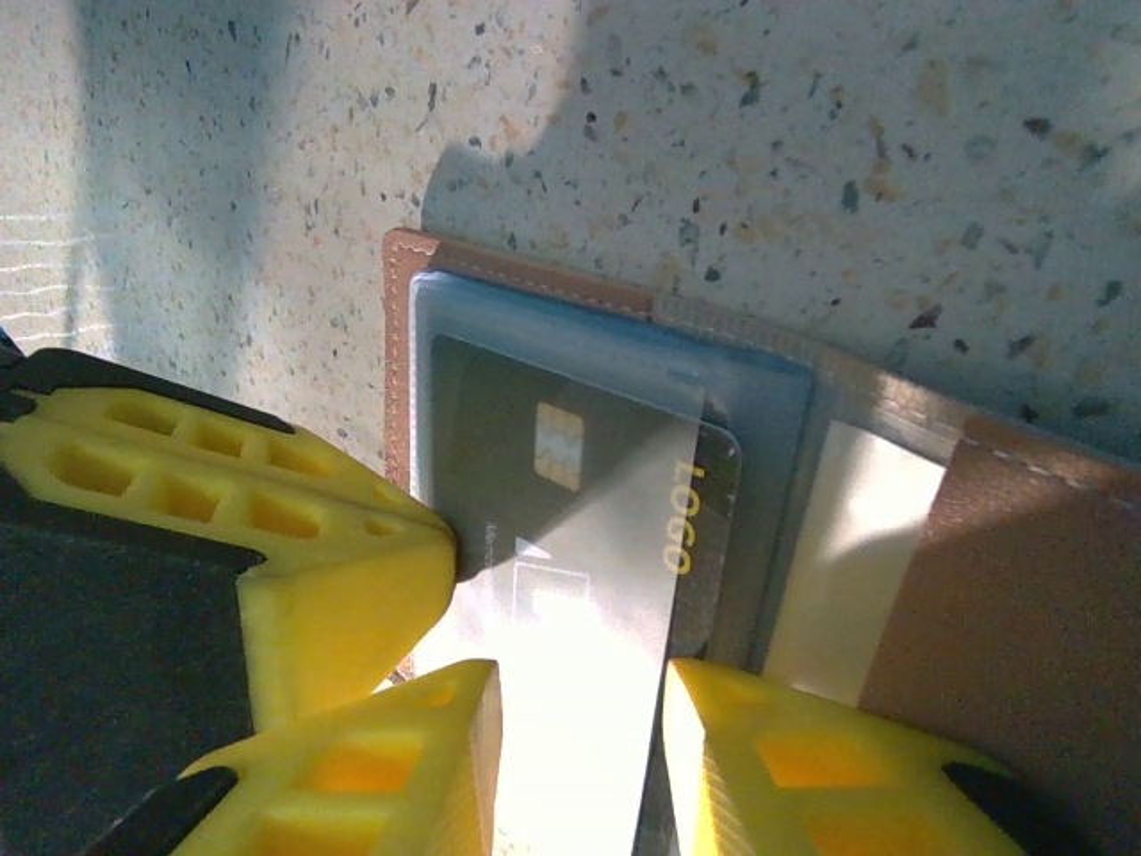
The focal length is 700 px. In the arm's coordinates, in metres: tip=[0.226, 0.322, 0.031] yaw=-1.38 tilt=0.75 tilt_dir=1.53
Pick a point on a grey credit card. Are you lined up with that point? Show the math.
Grey credit card: pixel (589, 482)
Spot straight below the gripper: (619, 668)
Gap right in the image ≈ -0.006 m
Gap up in the image ≈ 0.028 m
Image right, in the arm's axes = (cos(yaw), sin(yaw)) = (cos(-1.38), sin(-1.38)) = (0.190, -0.982)
Image up, in the arm's axes = (-sin(yaw), cos(yaw)) = (0.982, 0.190)
Move = gap right × image right + gap up × image up = -0.006 × (0.190, -0.982) + 0.028 × (0.982, 0.190) = (0.026, 0.011) m
Target = tip + move = (0.226, 0.322) + (0.026, 0.011) = (0.252, 0.333) m
Length of the move = √(0.026² + 0.011²) = 0.028 m
Lined up (within 0.02 m)? 0.028 ≥ 0.02, so no
